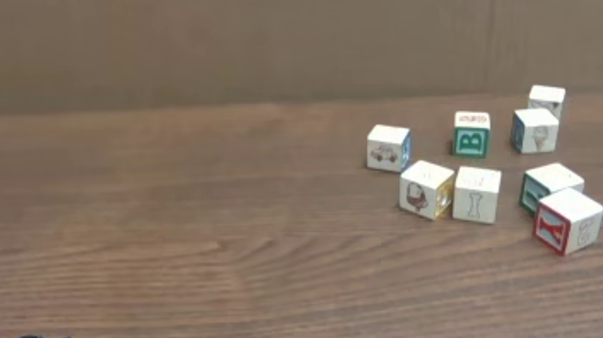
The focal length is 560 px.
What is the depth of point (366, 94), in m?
0.606
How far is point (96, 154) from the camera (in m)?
0.532
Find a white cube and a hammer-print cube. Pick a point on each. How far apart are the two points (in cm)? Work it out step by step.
White cube: at (426, 183), depth ≈ 40.3 cm
Hammer-print cube: at (472, 122), depth ≈ 48.0 cm
Difference across the image ≈ 7.4 cm
Depth difference = 48.0 - 40.3 = 7.7 cm
Straight-line distance = √(difference across the image² + depth difference²) = √(7.4² + 7.7²) = 10.7 cm
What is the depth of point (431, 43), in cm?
57.4
